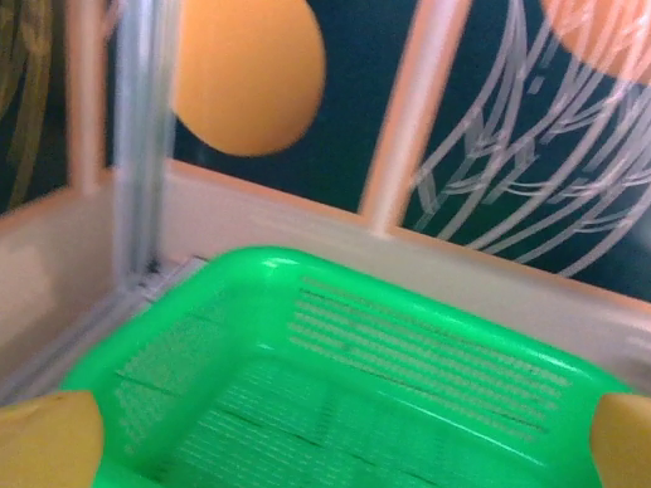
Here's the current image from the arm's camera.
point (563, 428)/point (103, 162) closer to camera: point (563, 428)
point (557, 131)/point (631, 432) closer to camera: point (631, 432)
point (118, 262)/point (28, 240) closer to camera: point (28, 240)
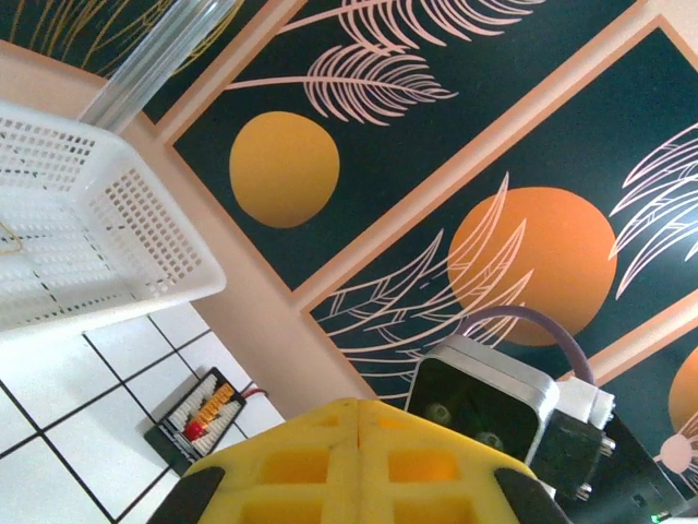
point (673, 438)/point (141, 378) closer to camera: point (141, 378)
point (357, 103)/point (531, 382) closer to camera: point (531, 382)
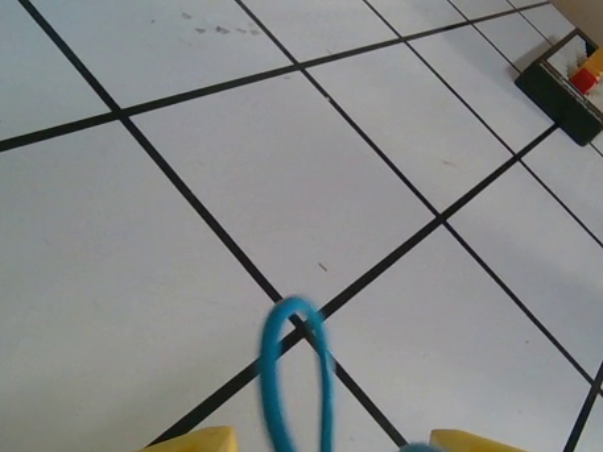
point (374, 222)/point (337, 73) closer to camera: point (374, 222)
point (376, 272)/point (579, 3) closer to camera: point (376, 272)
